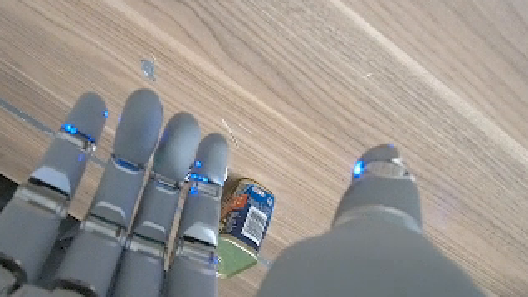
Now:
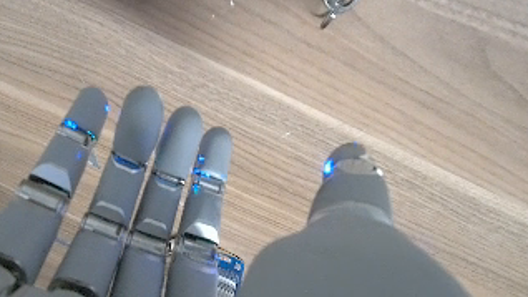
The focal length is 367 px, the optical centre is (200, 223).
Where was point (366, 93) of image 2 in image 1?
[463, 46]
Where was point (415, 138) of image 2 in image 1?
[493, 99]
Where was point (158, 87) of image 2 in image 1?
[250, 3]
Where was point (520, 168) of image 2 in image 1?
out of view
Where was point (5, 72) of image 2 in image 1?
out of view
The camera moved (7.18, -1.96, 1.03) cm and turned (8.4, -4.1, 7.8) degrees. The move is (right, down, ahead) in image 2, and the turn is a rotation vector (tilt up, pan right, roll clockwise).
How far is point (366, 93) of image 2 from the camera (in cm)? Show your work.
Same point in image 1: (463, 46)
Lens distortion: small, but non-square pixels can throw off triangulation
Depth by eye ≈ 23.6 cm
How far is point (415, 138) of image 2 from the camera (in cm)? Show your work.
Same point in image 1: (493, 99)
Lens distortion: small, but non-square pixels can throw off triangulation
Depth by eye ≈ 24.7 cm
